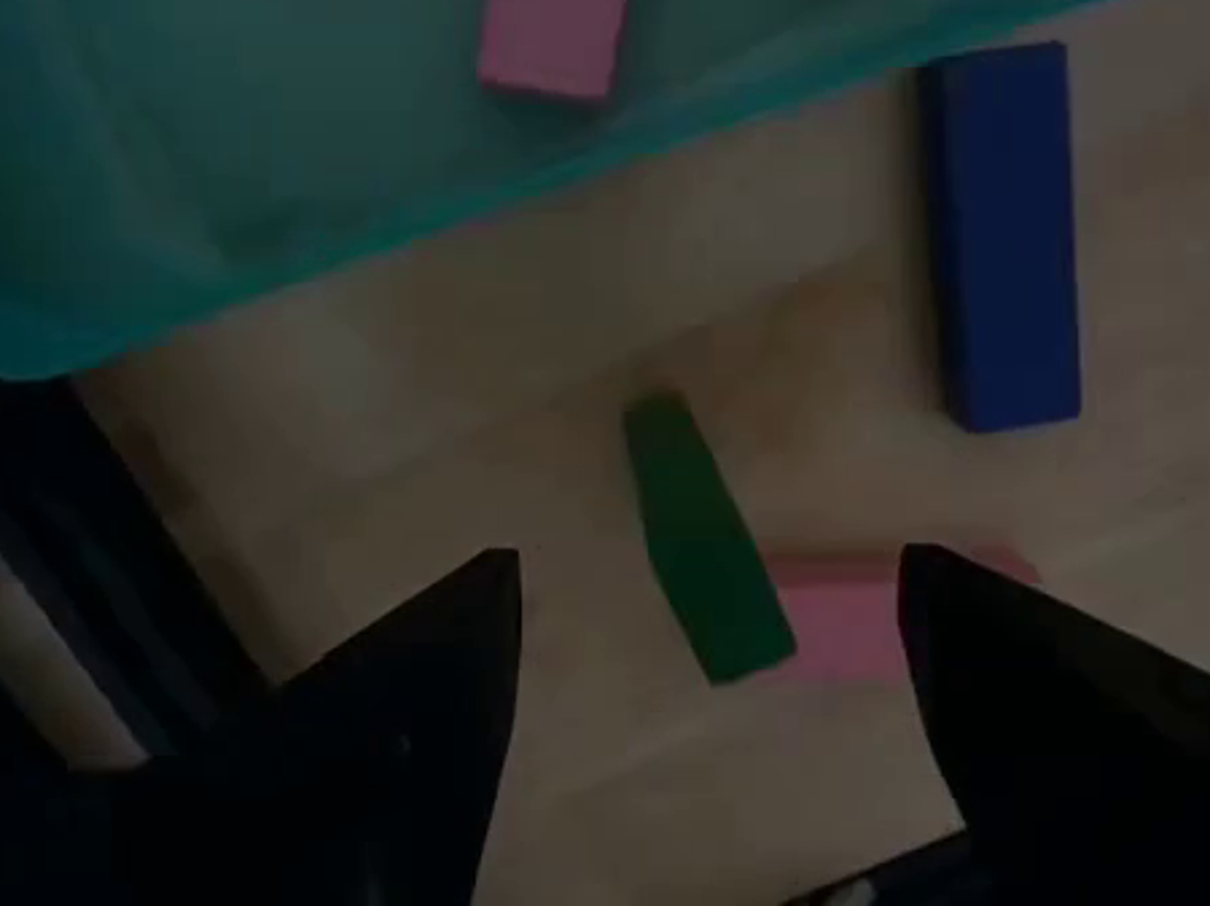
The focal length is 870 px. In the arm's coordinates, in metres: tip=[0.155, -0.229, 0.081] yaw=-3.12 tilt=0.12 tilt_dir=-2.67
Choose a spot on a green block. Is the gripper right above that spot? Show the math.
Green block: pixel (708, 560)
Where the gripper would land: (655, 440)
Offset right in the image: about 0.003 m
Offset up in the image: about -0.007 m
Image right, in the arm's axes = (cos(yaw), sin(yaw)) = (cos(-3.12), sin(-3.12)) = (-1.000, -0.022)
Image up, in the arm's axes = (-sin(yaw), cos(yaw)) = (0.022, -1.000)
Move = offset right * image right + offset up * image up = 0.003 * (-1.000, -0.022) + (-0.007) * (0.022, -1.000) = (-0.003, 0.007) m
Target = tip + move = (0.155, -0.229) + (-0.003, 0.007) = (0.152, -0.222) m
Length of the move = sqrt((-0.003)^2 + 0.007^2) = 0.008 m
Lined up (within 0.02 m)? 0.008 < 0.02, so yes
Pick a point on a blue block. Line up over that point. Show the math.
Blue block: pixel (993, 95)
Where the gripper would land: (655, 440)
Offset right in the image: about 0.064 m
Offset up in the image: about 0.062 m
Image right, in the arm's axes = (cos(yaw), sin(yaw)) = (cos(-3.12), sin(-3.12)) = (-1.000, -0.022)
Image up, in the arm's axes = (-sin(yaw), cos(yaw)) = (0.022, -1.000)
Move = offset right * image right + offset up * image up = 0.064 * (-1.000, -0.022) + 0.062 * (0.022, -1.000) = (-0.063, -0.063) m
Target = tip + move = (0.155, -0.229) + (-0.063, -0.063) = (0.092, -0.292) m
Length of the move = sqrt((-0.063)^2 + (-0.063)^2) = 0.089 m
Lined up before moving (within 0.02 m)? 0.089 >= 0.02, so no
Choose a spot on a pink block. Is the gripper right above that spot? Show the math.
Pink block: pixel (539, 36)
Where the gripper would land: (655, 440)
Offset right in the image: about -0.019 m
Offset up in the image: about 0.071 m
Image right, in the arm's axes = (cos(yaw), sin(yaw)) = (cos(-3.12), sin(-3.12)) = (-1.000, -0.022)
Image up, in the arm's axes = (-sin(yaw), cos(yaw)) = (0.022, -1.000)
Move = offset right * image right + offset up * image up = -0.019 * (-1.000, -0.022) + 0.071 * (0.022, -1.000) = (0.021, -0.071) m
Target = tip + move = (0.155, -0.229) + (0.021, -0.071) = (0.176, -0.300) m
Length of the move = sqrt(0.021^2 + (-0.071)^2) = 0.074 m
Lined up (within 0.02 m)? 0.074 >= 0.02, so no
